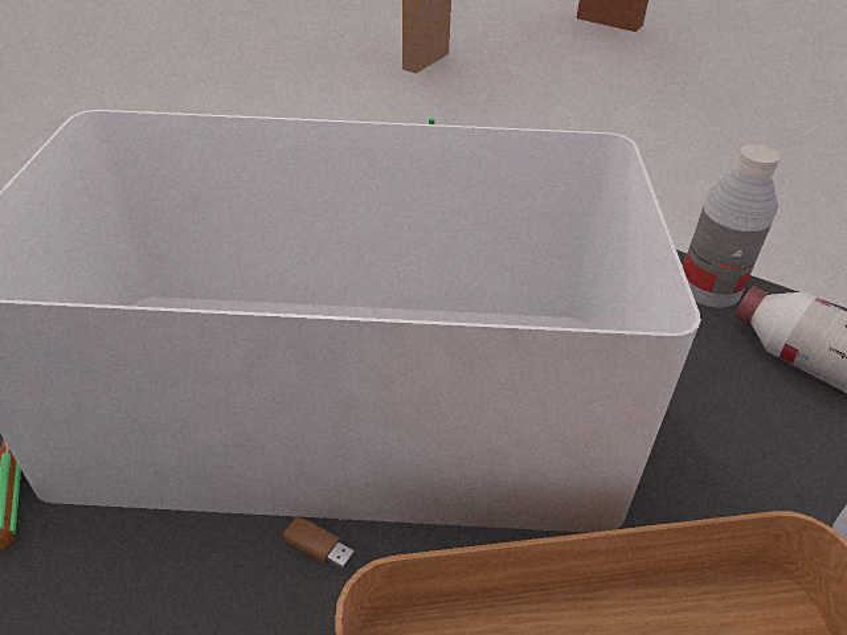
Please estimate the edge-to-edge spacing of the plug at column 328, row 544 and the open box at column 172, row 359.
0.004m

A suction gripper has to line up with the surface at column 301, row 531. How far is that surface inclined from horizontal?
1 degree

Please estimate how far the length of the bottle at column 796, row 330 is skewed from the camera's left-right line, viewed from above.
45 degrees

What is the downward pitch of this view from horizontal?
42 degrees

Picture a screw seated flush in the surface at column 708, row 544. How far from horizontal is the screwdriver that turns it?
0 degrees

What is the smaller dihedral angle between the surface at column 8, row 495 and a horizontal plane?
50 degrees

